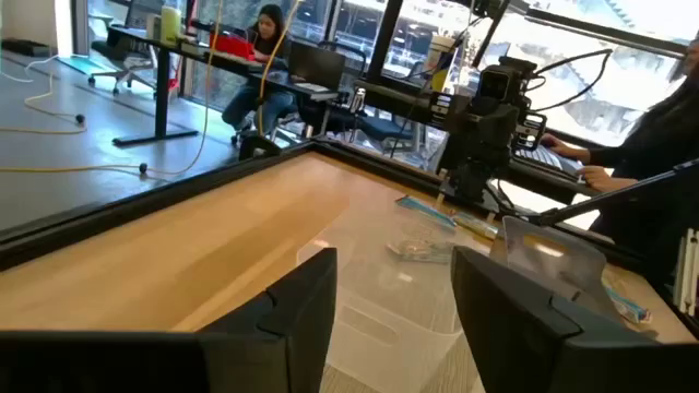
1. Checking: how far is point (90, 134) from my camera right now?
2.64 metres
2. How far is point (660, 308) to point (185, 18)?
3.11 metres
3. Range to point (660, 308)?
0.57 metres
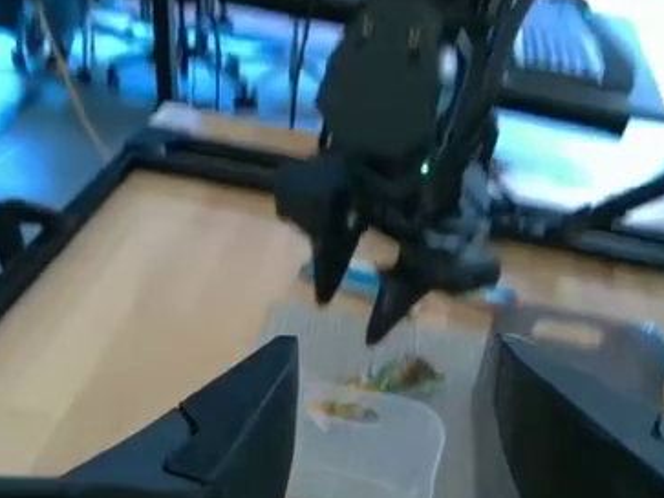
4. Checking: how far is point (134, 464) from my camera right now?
0.06 metres
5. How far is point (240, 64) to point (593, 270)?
2.57 metres
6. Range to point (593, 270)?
0.67 metres
